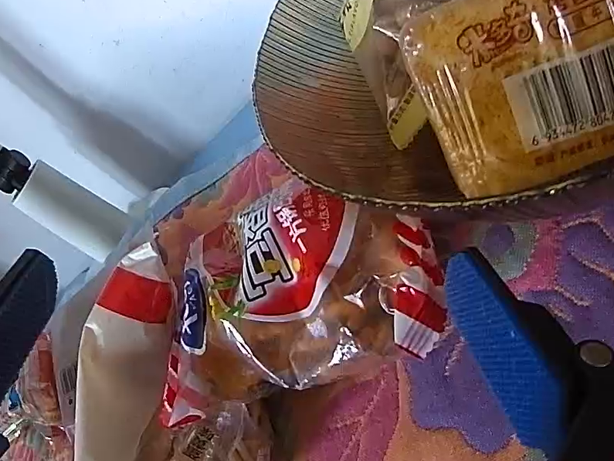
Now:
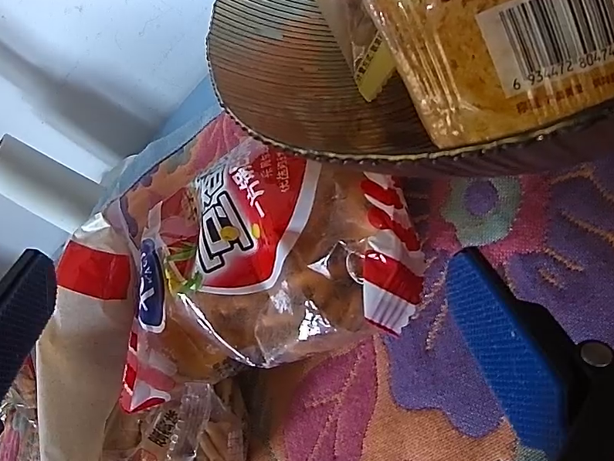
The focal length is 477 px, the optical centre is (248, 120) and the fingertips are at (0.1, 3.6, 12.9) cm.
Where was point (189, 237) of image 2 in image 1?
[231, 268]
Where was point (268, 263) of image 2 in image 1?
[307, 294]
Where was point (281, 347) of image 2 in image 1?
[315, 370]
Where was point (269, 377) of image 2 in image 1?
[296, 400]
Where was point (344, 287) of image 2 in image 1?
[376, 316]
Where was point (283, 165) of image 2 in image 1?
[323, 205]
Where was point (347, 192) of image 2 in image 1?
[381, 231]
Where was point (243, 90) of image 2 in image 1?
[287, 135]
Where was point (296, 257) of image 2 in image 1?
[334, 289]
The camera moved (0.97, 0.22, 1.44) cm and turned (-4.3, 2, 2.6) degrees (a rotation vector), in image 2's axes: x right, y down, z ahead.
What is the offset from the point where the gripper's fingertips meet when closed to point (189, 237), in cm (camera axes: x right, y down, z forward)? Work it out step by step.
Match in image 1: (231, 268)
Lens distortion: small
Without the rotation = (231, 268) rotated by (4.3, -2, -2.6) degrees = (221, 231)
Shift in x = 221 - 189 = 32 px
Pixels from centre = 221 - 248 = -27 px
Depth = (focal length · move right - pixels from centre · move ahead) / shift = (477 · 0.97 - (-27) · 1.44) / 32 = (462.69 - (-38.88)) / 32 = 501.57 / 32 = 15.7 cm
Right of the camera ≈ -2.0 cm
Down from the camera ≈ 4.0 cm
From the fingertips = (right, down, depth) - fingertips = (-2.0, 4.0, 15.7) - (0.1, 3.6, 12.9) = (-2.1, 0.4, 2.8) cm
Between the fingers? no
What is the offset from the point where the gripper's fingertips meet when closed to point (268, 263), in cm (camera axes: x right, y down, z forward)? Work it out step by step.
Match in image 1: (307, 294)
Lens distortion: too large to triangulate
Depth by eye ≈ 13.2 cm
Right of the camera ≈ 0.6 cm
Down from the camera ≈ 4.1 cm
From the fingertips = (right, down, depth) - fingertips = (0.6, 4.1, 13.2) - (0.1, 3.6, 12.9) = (0.5, 0.5, 0.3) cm
Between the fingers? yes
